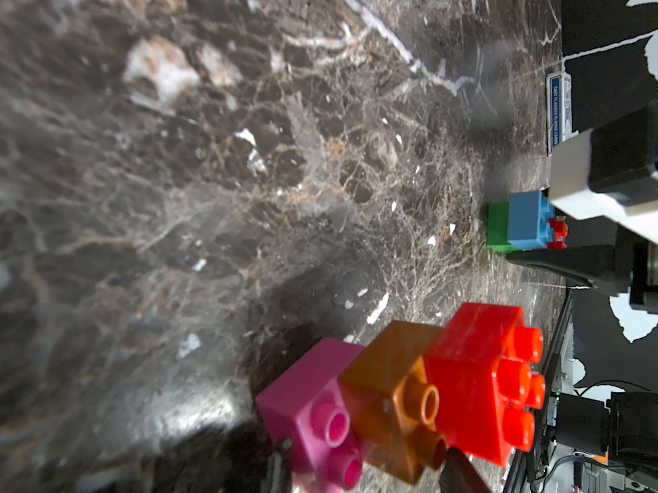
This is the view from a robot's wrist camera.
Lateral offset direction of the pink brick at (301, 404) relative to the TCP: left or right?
left
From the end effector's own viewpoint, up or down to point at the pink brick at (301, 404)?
up
